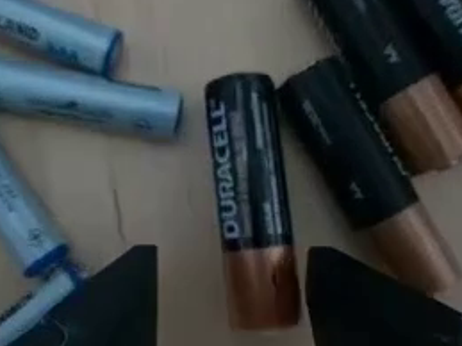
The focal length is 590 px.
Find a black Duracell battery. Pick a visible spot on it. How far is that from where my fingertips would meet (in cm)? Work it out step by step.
Where the fingertips would meet: pixel (230, 271), depth ≈ 10.9 cm
Black Duracell battery: pixel (254, 220), depth ≈ 10.5 cm
Ahead = object depth - fingertip depth = 10.5 - 10.9 = -0.4 cm
Right of the fingertips ≈ 0.4 cm
Down from the fingertips ≈ -1.0 cm
Straight-line distance = √(ahead² + right² + down²) = √((-0.4)² + 0.4² + (-1.0)²) = 1.1 cm
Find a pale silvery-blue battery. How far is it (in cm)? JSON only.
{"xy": [24, 88], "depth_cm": 11.6}
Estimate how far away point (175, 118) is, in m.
0.12
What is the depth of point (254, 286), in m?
0.10
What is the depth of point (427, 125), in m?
0.11
